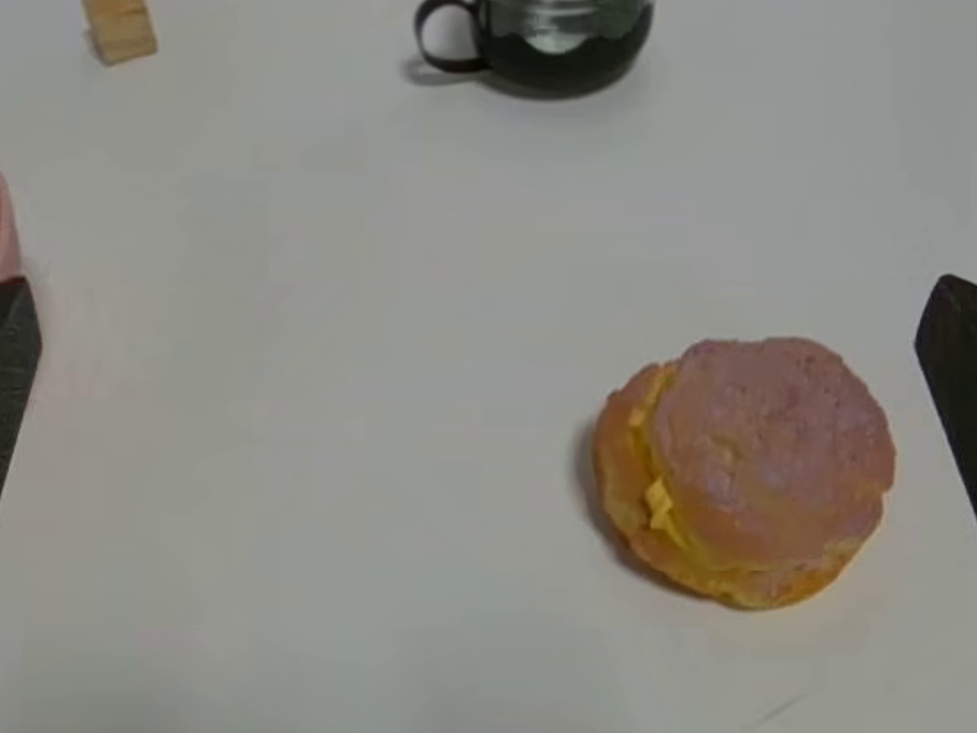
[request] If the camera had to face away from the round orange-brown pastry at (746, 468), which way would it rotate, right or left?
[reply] left
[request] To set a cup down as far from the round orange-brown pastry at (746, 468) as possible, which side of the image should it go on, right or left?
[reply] left
